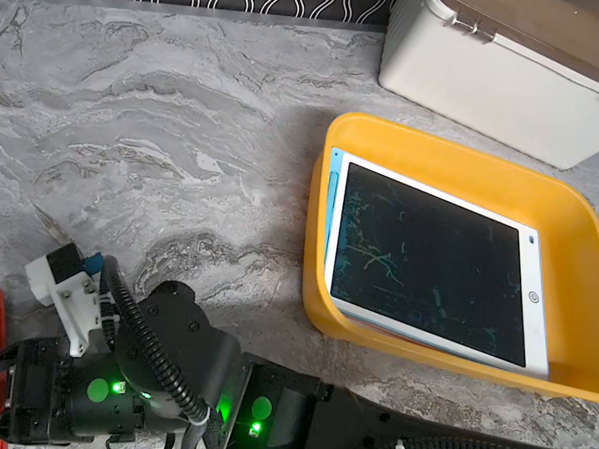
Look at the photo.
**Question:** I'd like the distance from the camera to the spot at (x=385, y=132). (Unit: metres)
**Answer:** about 0.57 m

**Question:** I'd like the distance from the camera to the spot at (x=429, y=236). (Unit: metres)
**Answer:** about 0.58 m

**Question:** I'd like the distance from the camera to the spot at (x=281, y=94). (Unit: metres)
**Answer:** about 0.58 m

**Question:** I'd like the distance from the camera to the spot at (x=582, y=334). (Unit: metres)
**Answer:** about 0.60 m

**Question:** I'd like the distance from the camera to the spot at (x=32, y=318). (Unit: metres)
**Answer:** about 0.37 m

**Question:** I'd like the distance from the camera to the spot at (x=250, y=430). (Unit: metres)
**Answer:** about 0.27 m

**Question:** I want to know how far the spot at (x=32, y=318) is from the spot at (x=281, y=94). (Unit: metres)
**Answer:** about 0.39 m

